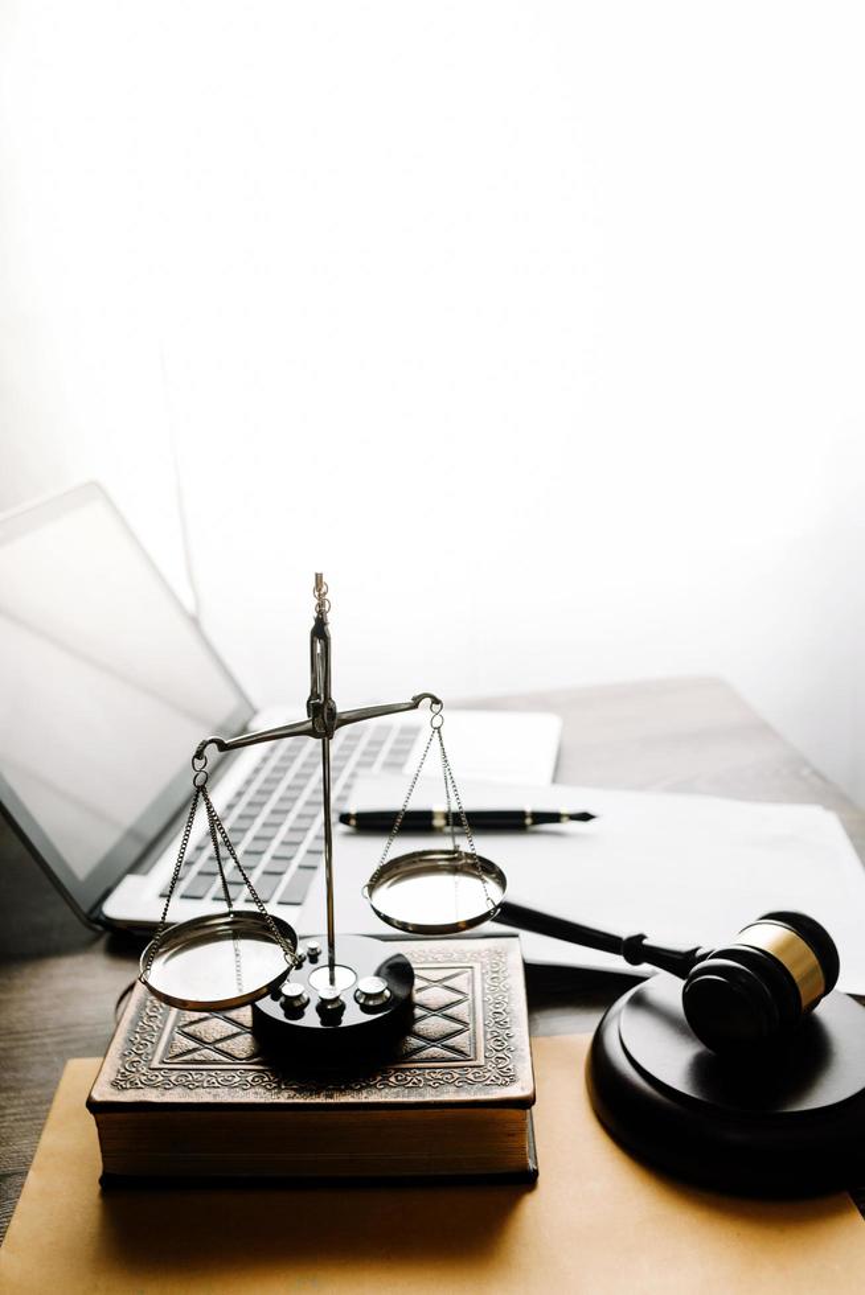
Input: How far do you reckon the black pen @ column 472, row 815 is from the ornate book cover @ column 421, row 1067? Report lengths in centimetres. Format: JSON
Output: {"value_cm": 23.4}
Input: How far is the laptop keyboard from where the picture was taken? Report lengths in centimetres. Format: JSON
Output: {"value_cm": 80.7}
Input: So how far away from us is the ornate book cover in this picture? Report lengths in centimetres. Format: JSON
Output: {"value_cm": 54.7}
Input: Measure how far the laptop keyboard @ column 290, row 813 and the thick book @ column 329, row 1114 are from each other. Report lengths in centimetres. Format: JSON
Output: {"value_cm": 28.2}
